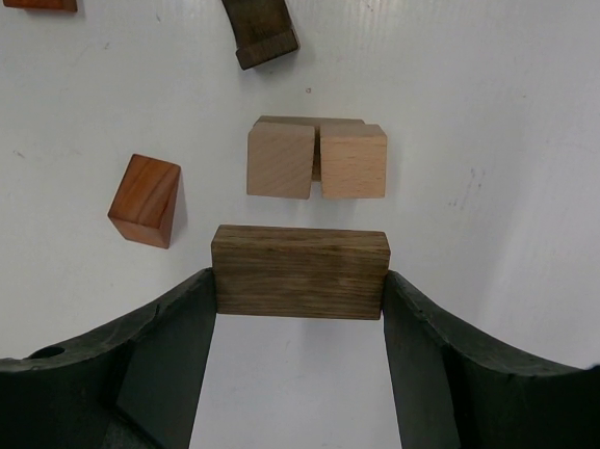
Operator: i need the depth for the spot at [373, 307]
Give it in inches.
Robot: The spot at [373, 307] appears at a camera distance of 5.7 inches.
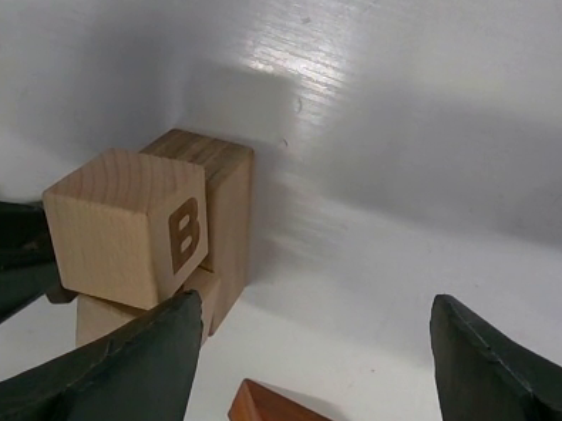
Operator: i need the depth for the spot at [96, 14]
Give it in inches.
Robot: The spot at [96, 14] appears at a camera distance of 7.1 inches.
